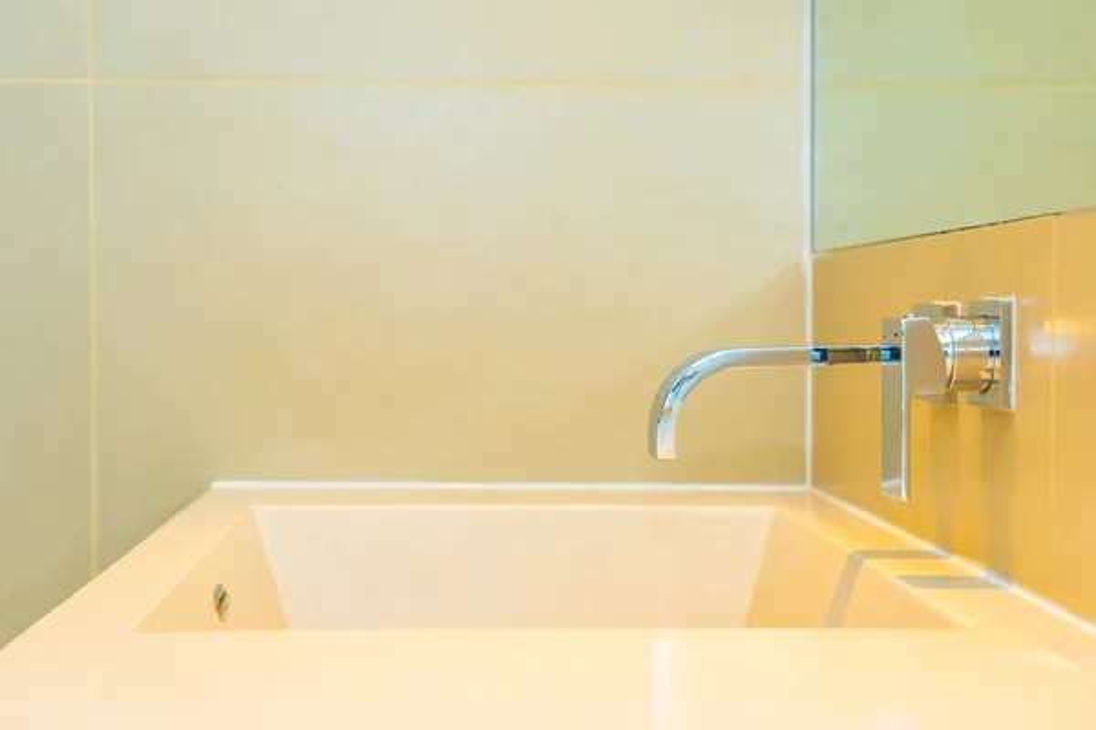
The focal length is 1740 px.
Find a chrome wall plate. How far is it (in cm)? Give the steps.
Location: (1003, 358)
Edges: (998, 298), (998, 409)
Size in pixels = 409 − 298 = 111 px
True size ≈ 6.4 cm
Distance from the camera = focal length × true size / size in pixels = 1740 × 6.4 / 111 = 100.3 cm
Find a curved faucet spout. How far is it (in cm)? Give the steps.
Location: (737, 360)
Edges: (651, 409), (895, 349)
Size in pixels = √((895 − 651)² + (409 − 349)²) = 251 px
True size ≈ 14.7 cm
Distance from the camera = focal length × true size / size in pixels = 1740 × 14.7 / 251 = 101.9 cm
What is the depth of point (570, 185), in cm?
137.5
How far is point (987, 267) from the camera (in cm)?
103.9
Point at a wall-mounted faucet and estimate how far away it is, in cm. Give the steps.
Location: (905, 362)
Edges: (653, 406), (1011, 354)
Size in pixels = √((1011 − 653)² + (406 − 354)²) = 362 px
True size ≈ 20.9 cm
Distance from the camera = focal length × true size / size in pixels = 1740 × 20.9 / 362 = 100.5 cm
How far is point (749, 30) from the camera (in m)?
1.381
